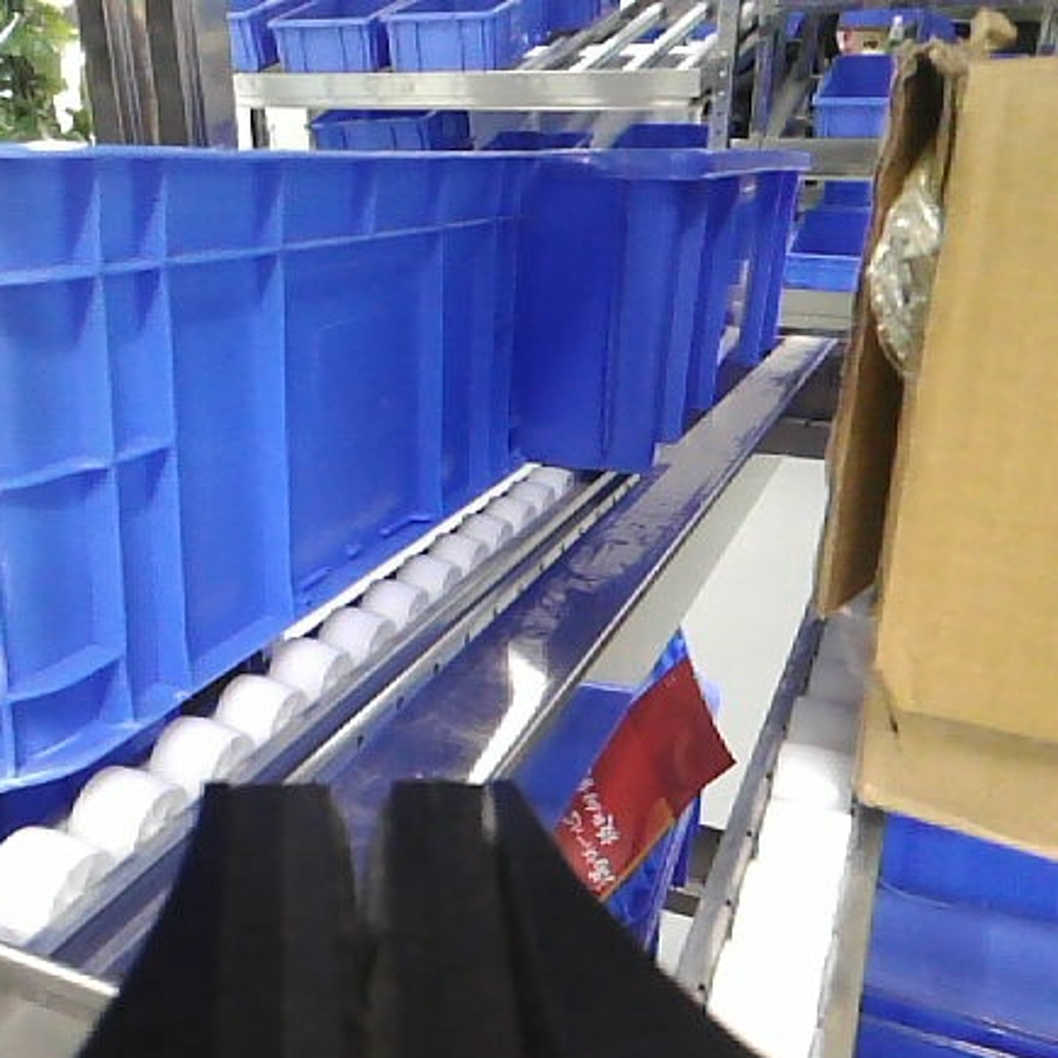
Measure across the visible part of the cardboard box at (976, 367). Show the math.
True size ≈ 19.3 cm
Opposite edges: (976, 66), (976, 833)
Size in the image = 833 - 66 = 767 px
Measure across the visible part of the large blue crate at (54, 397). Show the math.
True size ≈ 15.9 cm
Opposite edges: (51, 777), (56, 152)
Size in the image = √((56 - 51)² + (777 - 152)²) = 625 px
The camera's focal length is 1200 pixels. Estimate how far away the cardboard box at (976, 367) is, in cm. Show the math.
Depth = focal length × true size / size in the image = 1200 × 19.3 / 767 = 30.2 cm
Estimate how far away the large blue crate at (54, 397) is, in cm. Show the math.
Depth = focal length × true size / size in the image = 1200 × 15.9 / 625 = 30.5 cm
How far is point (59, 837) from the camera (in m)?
0.313
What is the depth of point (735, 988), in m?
0.272
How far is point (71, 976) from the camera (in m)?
0.229
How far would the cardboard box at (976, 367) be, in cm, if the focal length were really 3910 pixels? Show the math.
Depth = focal length × true size / size in the image = 3910 × 19.3 / 767 = 98.4 cm
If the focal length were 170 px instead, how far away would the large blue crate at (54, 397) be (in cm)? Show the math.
Depth = focal length × true size / size in the image = 170 × 15.9 / 625 = 4.3 cm
